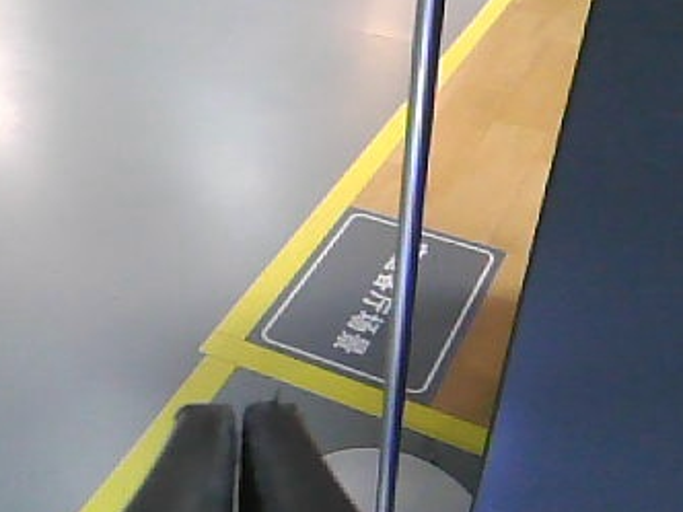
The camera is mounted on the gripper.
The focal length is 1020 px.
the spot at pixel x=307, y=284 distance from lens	1719 mm.
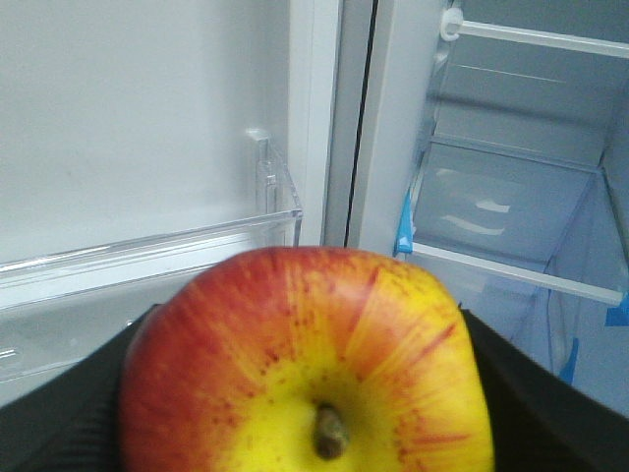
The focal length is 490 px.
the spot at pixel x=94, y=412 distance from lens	72 mm.
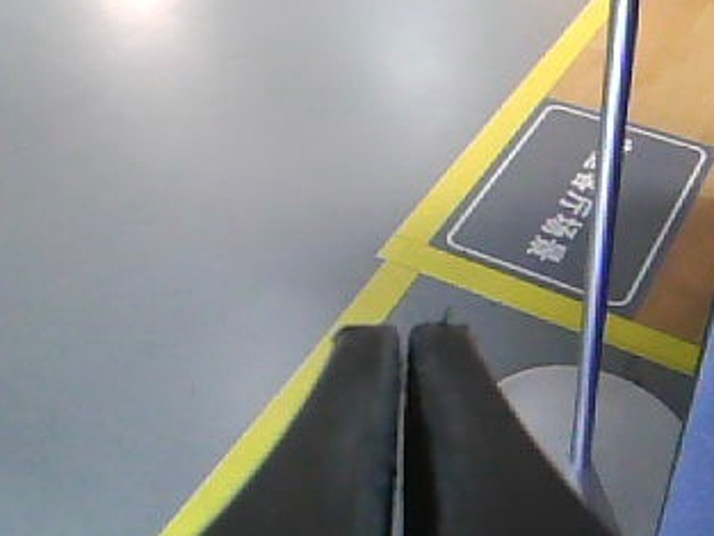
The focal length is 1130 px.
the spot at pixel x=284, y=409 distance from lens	1383 mm.
